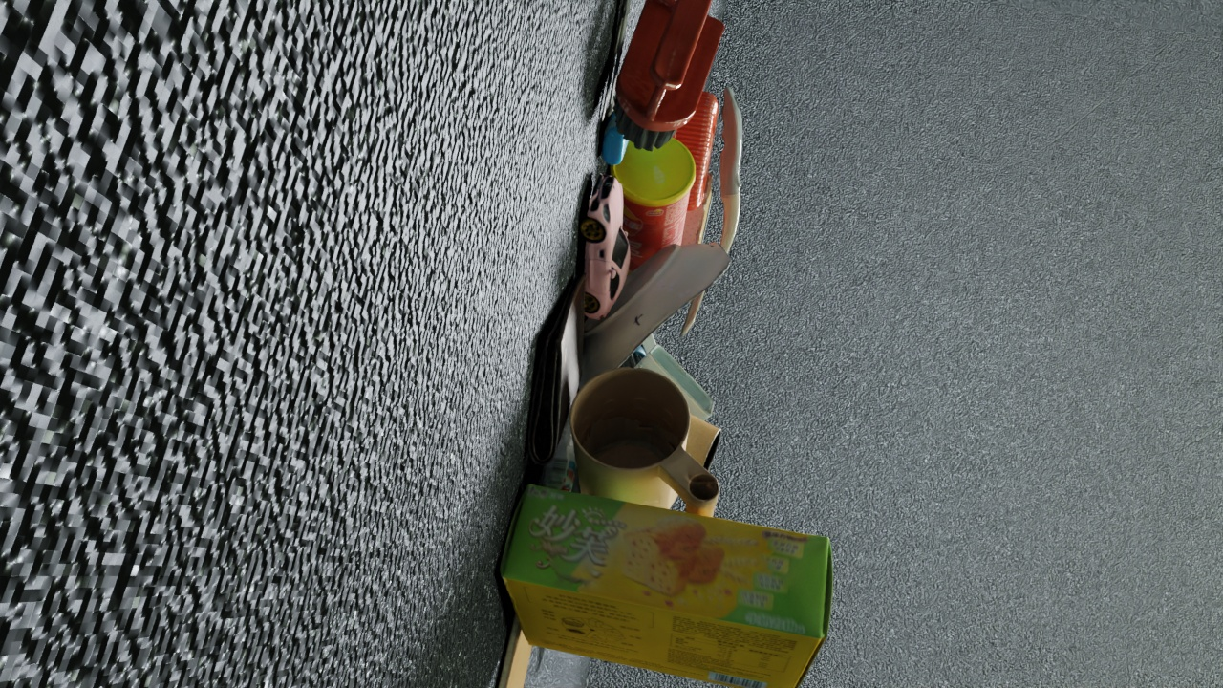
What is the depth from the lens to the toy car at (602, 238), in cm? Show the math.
Edge pixels: (602, 177), (607, 315)
Actual size across the line of sight: about 10.5 cm
Apparent size = sqrt((607 - 602)^2 + (315 - 177)^2) = 138 px
Focal length: about 880 px
Depth = focal length * actual size / apparent size = 880 * 10.5 / 138 = 67.0 cm
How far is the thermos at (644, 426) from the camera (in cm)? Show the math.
Edge pixels: (571, 427), (717, 428)
Actual size across the line of sight: about 13.8 cm
Apparent size = sqrt((717 - 571)^2 + (428 - 427)^2) = 146 px
Depth = focal length * actual size / apparent size = 880 * 13.8 / 146 = 83.2 cm
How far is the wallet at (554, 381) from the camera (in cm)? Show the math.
Edge pixels: (566, 285), (549, 460)
Actual size across the line of sight: about 12.4 cm
Apparent size = sqrt((566 - 549)^2 + (460 - 285)^2) = 176 px
Depth = focal length * actual size / apparent size = 880 * 12.4 / 176 = 62.0 cm
